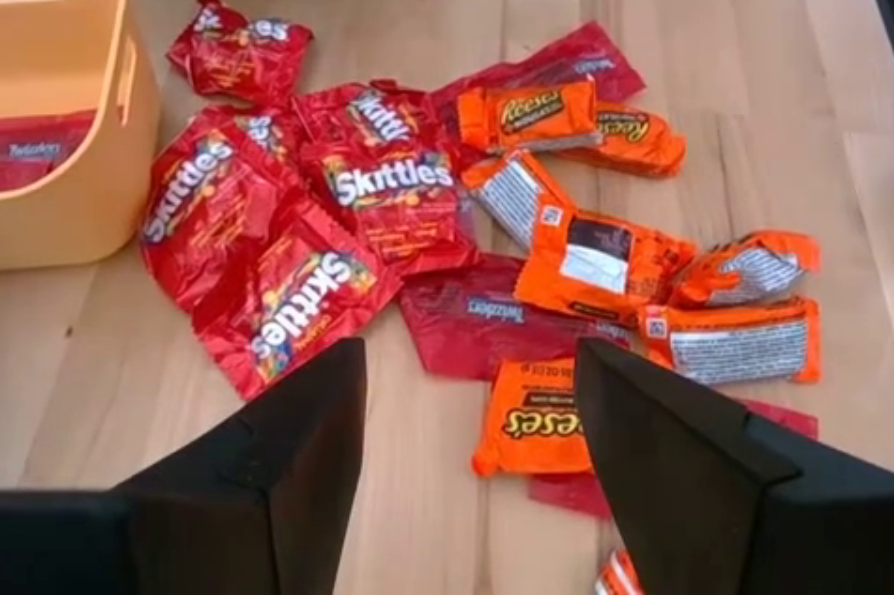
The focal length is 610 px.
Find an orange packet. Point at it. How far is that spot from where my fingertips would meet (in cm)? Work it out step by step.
Where the fingertips would meet: pixel (478, 369), depth ≈ 11.0 cm
Orange packet: pixel (532, 438), depth ≈ 23.9 cm
Forward = object depth - fingertip depth = 23.9 - 11.0 = 12.9 cm
Right of the fingertips ≈ 3.3 cm
Down from the fingertips ≈ 5.0 cm
Straight-line distance = √(forward² + right² + down²) = √(12.9² + 3.3² + 5.0²) = 14.2 cm
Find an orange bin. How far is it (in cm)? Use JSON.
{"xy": [14, 57], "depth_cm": 31.9}
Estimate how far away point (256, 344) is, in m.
0.265
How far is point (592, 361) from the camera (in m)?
0.097
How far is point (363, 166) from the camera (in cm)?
28.4
